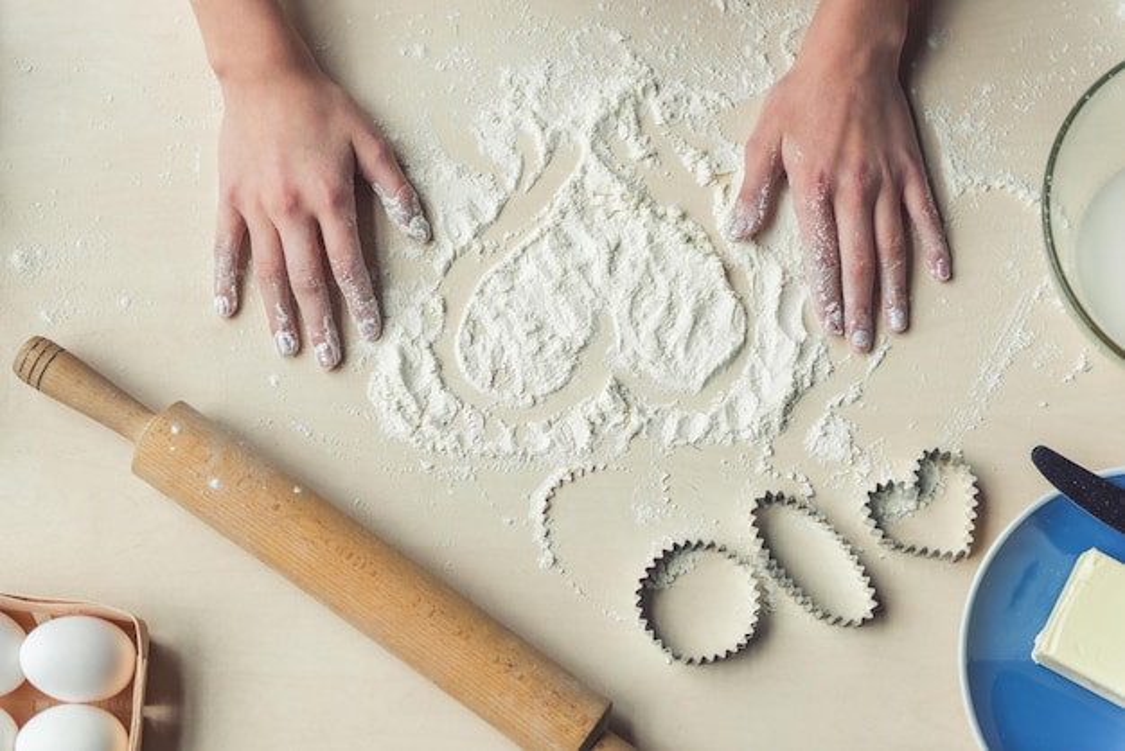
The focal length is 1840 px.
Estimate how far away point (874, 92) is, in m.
1.01
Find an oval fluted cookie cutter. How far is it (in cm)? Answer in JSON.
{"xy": [806, 579], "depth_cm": 97.8}
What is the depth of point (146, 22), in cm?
105.0
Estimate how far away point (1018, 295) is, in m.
1.00
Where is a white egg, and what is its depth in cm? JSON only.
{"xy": [78, 658], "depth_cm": 92.8}
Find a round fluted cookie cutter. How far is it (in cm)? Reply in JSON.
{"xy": [678, 570], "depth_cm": 97.8}
